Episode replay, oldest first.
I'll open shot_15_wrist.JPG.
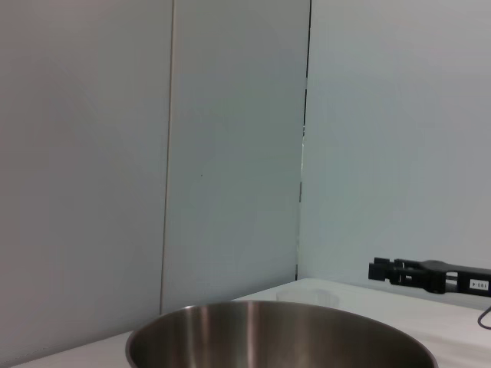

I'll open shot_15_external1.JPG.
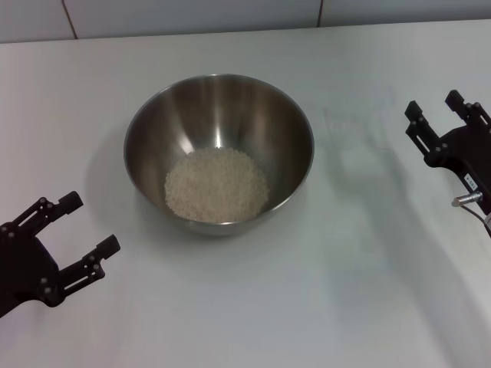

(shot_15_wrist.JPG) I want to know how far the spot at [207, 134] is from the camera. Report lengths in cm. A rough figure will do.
72

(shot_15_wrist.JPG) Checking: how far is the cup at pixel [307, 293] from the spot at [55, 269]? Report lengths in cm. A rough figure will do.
43

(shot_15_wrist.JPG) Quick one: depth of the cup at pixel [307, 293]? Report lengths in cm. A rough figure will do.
80

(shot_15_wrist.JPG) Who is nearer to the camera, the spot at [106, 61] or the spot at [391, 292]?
spot at [106, 61]

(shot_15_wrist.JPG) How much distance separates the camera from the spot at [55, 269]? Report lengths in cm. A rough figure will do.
53

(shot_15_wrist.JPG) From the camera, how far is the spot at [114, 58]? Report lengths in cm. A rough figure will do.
57

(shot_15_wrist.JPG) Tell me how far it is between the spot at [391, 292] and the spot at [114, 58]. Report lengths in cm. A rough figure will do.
63

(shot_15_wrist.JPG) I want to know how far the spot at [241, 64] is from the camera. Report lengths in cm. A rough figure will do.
78

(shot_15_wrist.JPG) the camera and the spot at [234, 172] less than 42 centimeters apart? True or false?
false

